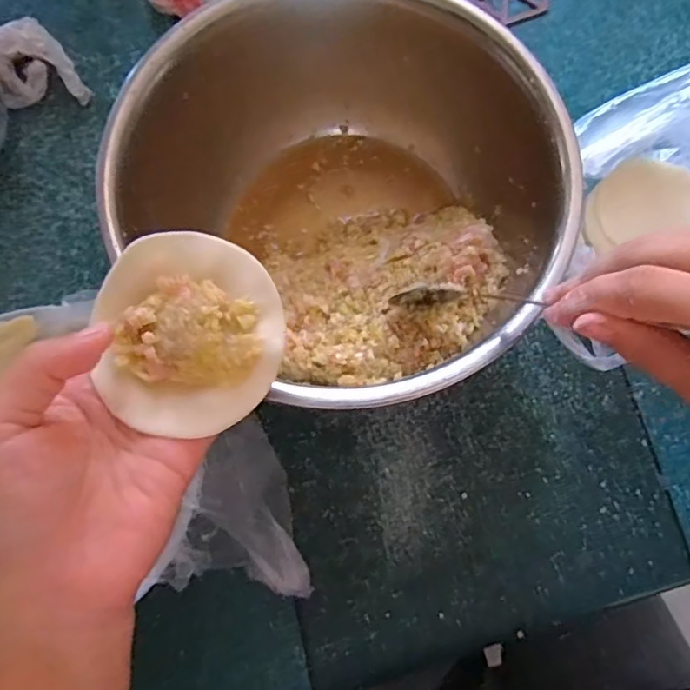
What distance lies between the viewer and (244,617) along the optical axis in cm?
35.4

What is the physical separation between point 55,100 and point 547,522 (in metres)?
0.469

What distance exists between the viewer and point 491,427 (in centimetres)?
38.0

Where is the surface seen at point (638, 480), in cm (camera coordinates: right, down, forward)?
(19.4, 8.9, 37.0)

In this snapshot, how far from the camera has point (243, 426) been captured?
0.342m

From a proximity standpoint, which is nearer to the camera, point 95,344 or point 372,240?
point 95,344

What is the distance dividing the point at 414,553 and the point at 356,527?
4.0 cm

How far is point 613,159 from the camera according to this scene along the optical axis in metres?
0.369

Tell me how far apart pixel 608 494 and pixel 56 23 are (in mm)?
543

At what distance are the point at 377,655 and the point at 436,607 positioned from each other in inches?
1.81

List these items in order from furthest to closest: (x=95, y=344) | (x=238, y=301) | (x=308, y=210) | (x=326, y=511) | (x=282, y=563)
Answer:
(x=308, y=210)
(x=326, y=511)
(x=282, y=563)
(x=238, y=301)
(x=95, y=344)

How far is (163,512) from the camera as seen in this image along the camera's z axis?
221 mm

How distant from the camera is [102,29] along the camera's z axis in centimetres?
45.7

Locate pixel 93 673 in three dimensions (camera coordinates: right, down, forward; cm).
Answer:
(-9.4, 12.3, 21.9)

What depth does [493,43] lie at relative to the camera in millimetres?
326

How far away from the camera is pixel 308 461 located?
0.378 m

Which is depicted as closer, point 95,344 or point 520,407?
point 95,344

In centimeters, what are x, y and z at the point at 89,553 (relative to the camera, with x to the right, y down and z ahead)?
(-9.1, 7.4, 20.8)

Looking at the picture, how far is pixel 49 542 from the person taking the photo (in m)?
0.201

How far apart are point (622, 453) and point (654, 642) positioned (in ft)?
0.940

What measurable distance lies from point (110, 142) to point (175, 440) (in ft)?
0.574

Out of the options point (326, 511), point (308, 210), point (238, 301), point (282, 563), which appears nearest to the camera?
point (238, 301)

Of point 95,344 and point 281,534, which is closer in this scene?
point 95,344
